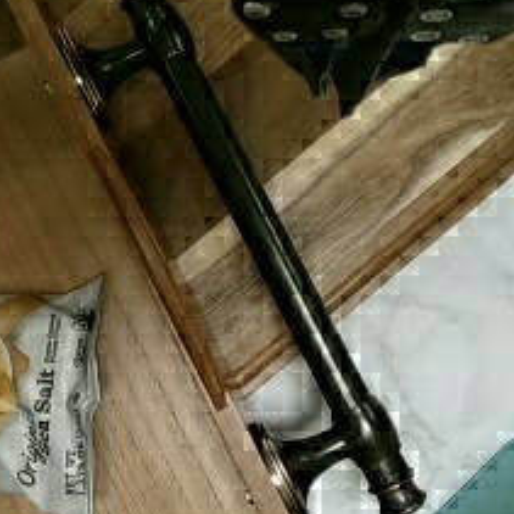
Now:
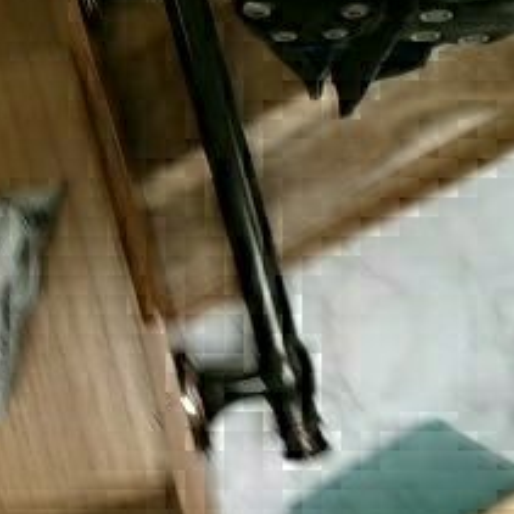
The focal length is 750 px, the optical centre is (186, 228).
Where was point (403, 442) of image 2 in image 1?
[491, 470]
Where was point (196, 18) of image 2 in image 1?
[202, 96]
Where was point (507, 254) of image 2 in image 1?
out of view
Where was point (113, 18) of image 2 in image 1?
[116, 105]
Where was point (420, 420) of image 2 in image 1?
[498, 440]
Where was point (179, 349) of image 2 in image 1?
[252, 422]
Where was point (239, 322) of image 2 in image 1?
[300, 378]
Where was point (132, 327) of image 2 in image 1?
[199, 405]
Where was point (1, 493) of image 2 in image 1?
out of view
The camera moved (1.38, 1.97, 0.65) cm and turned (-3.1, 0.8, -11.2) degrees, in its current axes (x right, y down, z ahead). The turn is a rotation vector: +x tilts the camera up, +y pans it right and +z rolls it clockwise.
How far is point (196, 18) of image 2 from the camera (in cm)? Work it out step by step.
Same point in image 1: (202, 96)
Lens distortion: small
Corrected for the turn = (202, 96) rotated by (3.1, -0.8, 11.2) degrees = (221, 59)
Shift in y = 59 - 18 = 41 px
Pixels from centre = 59 - 228 = -169 px
Depth = (focal length * move down - pixels from centre * move ahead) / shift = (750 * 1.97 - (-169) * 0.65) / 41 = (1477.5 - (-109.85)) / 41 = 1587.35 / 41 = 38.7 cm
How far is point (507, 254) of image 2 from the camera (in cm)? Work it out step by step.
Same point in image 1: out of view, so can't triangulate
Depth ≈ 44.7 cm
